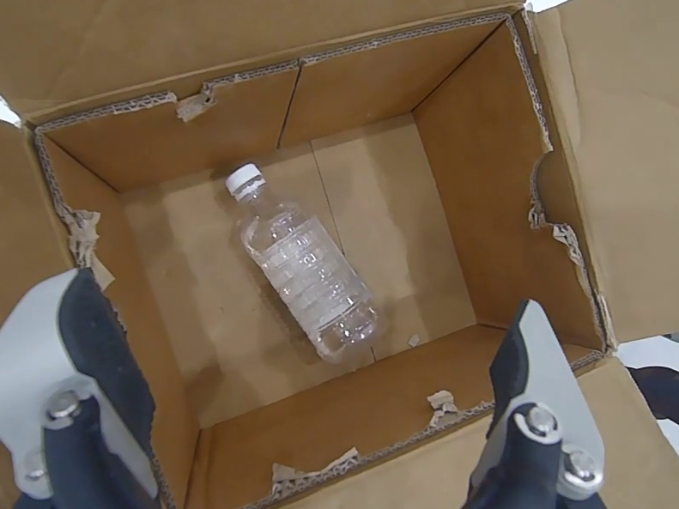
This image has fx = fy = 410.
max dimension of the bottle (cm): 17.8
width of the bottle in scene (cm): 6.4
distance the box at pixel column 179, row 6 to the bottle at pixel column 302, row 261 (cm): 19.8
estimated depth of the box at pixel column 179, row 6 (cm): 17.6
